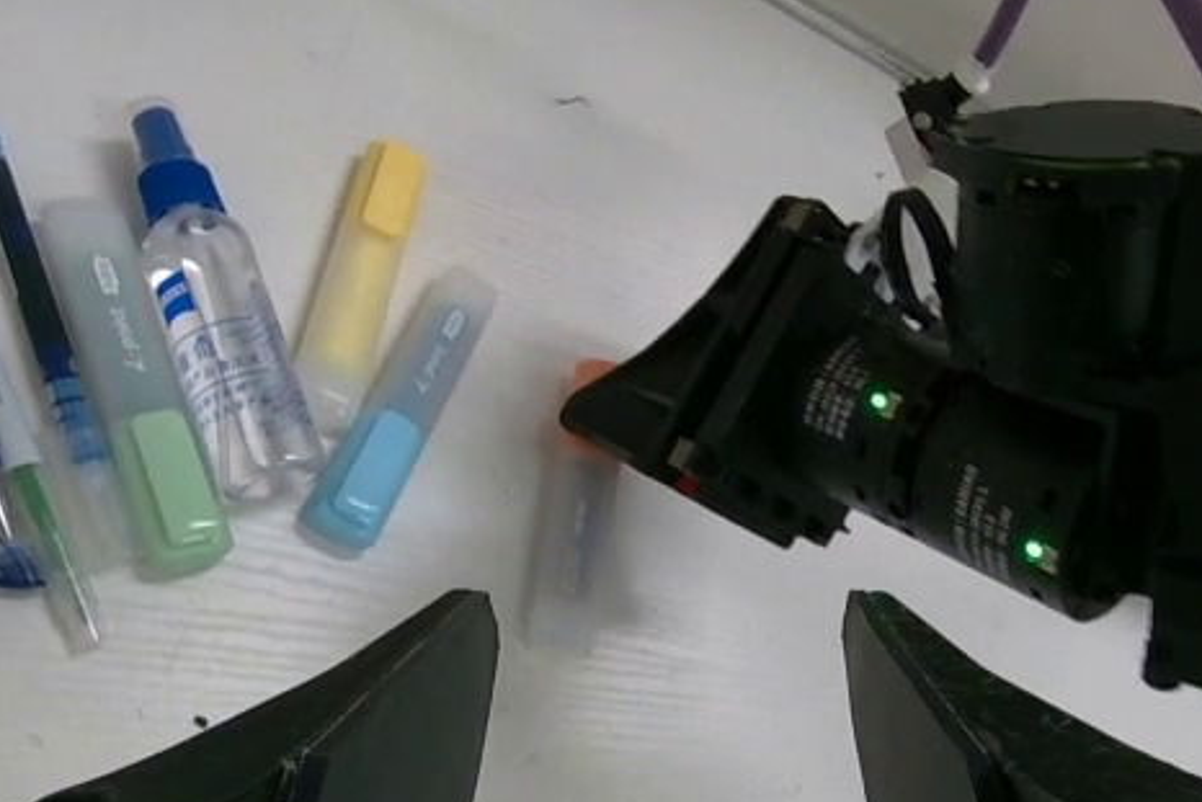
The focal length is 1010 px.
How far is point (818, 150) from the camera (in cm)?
55.6
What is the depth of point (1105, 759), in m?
0.08
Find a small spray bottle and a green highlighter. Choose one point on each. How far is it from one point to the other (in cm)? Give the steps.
Small spray bottle: at (223, 331), depth ≈ 30.2 cm
Green highlighter: at (135, 395), depth ≈ 29.0 cm
Difference across the image ≈ 2.9 cm
Depth difference = 30.2 - 29.0 = 1.2 cm
Total distance = √(difference across the image² + depth difference²) = √(2.9² + 1.2²) = 3.1 cm
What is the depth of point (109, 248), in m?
0.30
